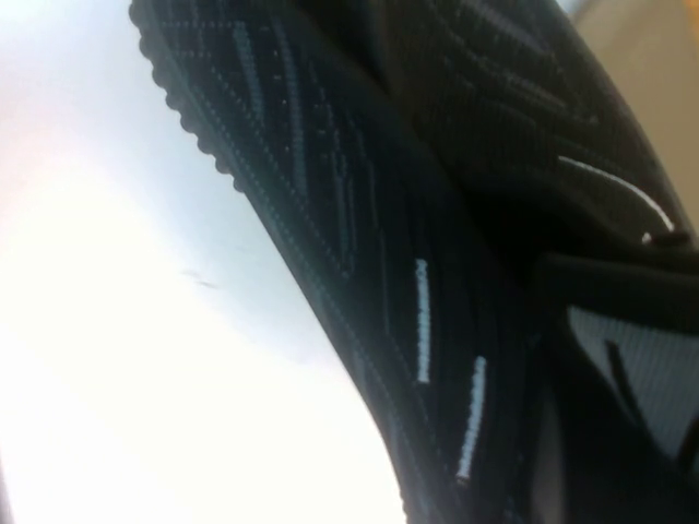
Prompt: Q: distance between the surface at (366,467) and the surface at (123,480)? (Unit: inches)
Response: 5.5 in

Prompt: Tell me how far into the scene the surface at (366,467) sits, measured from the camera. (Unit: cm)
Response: 38.1 cm

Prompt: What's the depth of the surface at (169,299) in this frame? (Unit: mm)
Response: 388 mm

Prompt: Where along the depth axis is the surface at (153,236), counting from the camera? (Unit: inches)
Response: 15.5 in

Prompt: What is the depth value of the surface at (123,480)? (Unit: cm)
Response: 38.0 cm

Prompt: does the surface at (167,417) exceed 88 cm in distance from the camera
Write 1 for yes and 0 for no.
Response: 0

